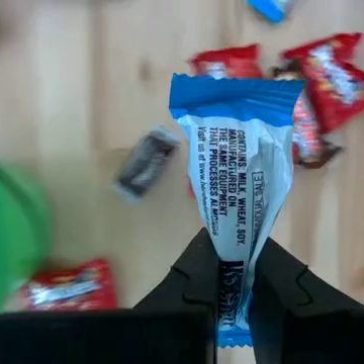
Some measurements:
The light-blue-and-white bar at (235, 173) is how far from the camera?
Somewhere near 8.0 centimetres.

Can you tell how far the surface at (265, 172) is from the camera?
About 8.0 centimetres from the camera.

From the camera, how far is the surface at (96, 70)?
28.8 centimetres from the camera.

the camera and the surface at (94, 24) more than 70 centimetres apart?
No.

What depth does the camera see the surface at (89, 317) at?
I'd estimate 3.5 centimetres.

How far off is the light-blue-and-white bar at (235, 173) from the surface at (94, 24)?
Somewhere around 26.1 centimetres.

